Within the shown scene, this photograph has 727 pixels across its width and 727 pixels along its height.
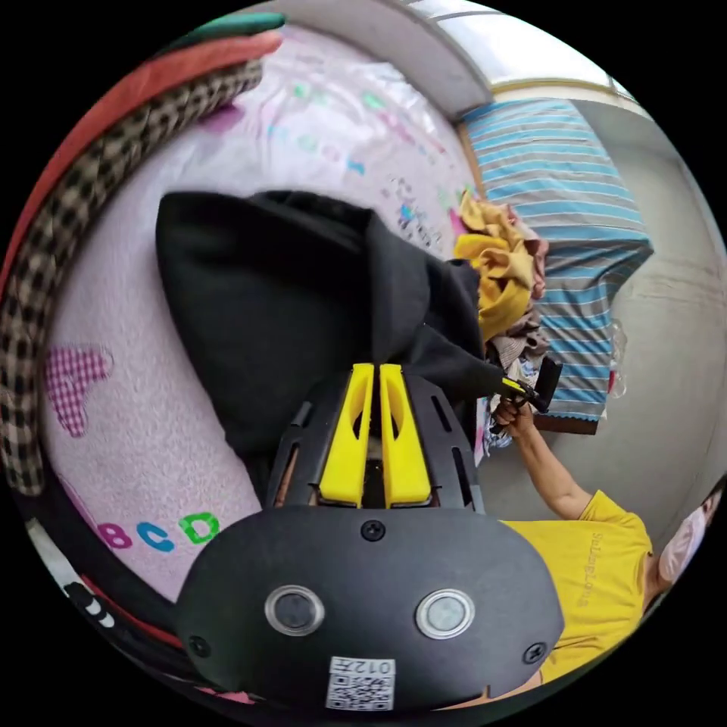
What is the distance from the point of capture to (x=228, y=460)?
14.2cm

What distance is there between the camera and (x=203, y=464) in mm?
126

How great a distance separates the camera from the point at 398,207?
32.1 centimetres

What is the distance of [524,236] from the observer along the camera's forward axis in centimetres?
54.7

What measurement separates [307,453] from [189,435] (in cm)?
12.1

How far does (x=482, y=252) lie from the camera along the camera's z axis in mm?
492

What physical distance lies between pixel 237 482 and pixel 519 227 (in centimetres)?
101.0

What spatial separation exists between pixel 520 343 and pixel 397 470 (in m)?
0.895

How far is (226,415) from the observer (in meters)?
0.144

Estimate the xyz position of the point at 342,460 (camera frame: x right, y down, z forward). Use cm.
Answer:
(-0.8, 3.2, 7.1)

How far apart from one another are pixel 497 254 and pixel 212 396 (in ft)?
2.158

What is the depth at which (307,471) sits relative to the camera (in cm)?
6.6

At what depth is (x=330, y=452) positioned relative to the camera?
74 millimetres

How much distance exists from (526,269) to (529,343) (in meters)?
0.454

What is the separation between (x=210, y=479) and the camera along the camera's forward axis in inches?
5.03

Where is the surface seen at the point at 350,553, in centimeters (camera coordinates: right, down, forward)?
(-0.4, 4.6, 4.1)

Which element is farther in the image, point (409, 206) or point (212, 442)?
point (409, 206)

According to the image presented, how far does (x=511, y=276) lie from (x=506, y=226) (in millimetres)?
300

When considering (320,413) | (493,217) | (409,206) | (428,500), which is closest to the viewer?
(428,500)

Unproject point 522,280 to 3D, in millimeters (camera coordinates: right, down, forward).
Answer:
(418, -239, 448)

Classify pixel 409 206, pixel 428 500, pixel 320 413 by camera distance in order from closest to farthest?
1. pixel 428 500
2. pixel 320 413
3. pixel 409 206

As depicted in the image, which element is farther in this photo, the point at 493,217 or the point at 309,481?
the point at 493,217
